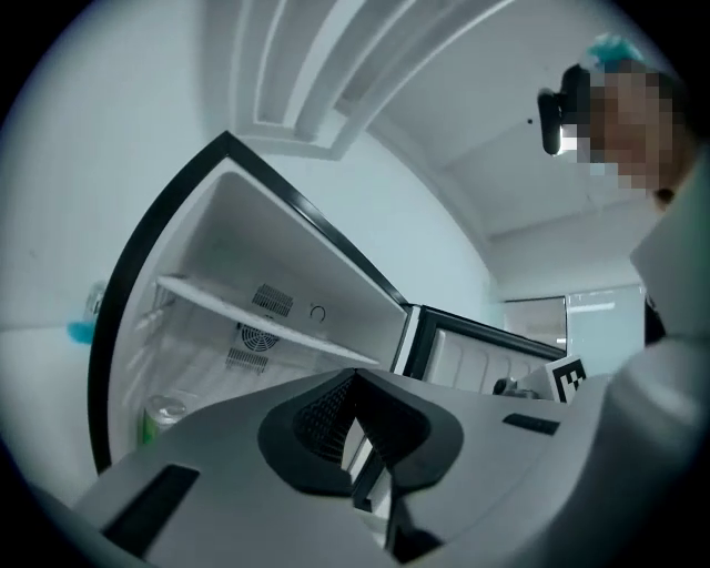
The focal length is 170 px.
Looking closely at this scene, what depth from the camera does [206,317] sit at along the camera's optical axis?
0.247m

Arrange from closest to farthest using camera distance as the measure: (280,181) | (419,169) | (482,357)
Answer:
1. (280,181)
2. (482,357)
3. (419,169)

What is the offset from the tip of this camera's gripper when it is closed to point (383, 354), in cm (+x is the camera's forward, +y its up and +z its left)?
(21.8, -8.9, -5.1)

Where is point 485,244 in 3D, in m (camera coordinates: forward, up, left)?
(1.982, 0.571, -1.839)

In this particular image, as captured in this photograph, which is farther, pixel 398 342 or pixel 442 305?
pixel 442 305

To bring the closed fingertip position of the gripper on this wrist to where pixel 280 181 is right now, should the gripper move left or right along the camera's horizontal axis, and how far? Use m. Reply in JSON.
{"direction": "left", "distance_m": 0.083}

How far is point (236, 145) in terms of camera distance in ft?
0.360

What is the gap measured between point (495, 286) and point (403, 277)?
2085 mm

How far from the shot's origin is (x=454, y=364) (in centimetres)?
27.8

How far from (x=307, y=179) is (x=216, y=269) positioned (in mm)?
701

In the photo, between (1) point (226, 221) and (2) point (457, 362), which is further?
(2) point (457, 362)

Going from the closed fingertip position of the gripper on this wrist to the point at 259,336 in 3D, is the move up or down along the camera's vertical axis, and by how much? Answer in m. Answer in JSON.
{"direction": "down", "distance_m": 0.053}

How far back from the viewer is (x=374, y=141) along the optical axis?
1.049 metres

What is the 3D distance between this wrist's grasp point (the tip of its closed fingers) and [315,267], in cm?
19.0

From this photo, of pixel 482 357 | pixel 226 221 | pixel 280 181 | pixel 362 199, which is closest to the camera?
pixel 280 181

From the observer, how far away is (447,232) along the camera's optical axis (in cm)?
138.1

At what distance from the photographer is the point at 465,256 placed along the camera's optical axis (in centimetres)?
152.7

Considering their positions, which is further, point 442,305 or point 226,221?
point 442,305

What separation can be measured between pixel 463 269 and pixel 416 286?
798 mm

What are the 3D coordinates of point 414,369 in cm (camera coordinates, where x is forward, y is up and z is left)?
(27.8, -15.5, -10.9)

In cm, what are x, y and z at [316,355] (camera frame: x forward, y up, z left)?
(42.5, -18.9, 10.1)

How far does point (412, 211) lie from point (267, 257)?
1.125m

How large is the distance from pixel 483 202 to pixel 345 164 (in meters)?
1.712

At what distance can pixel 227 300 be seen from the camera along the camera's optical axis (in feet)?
0.905

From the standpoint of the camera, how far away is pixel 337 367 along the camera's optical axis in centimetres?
37.5

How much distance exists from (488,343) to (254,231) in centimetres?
45.9

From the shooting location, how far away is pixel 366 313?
1.295 ft
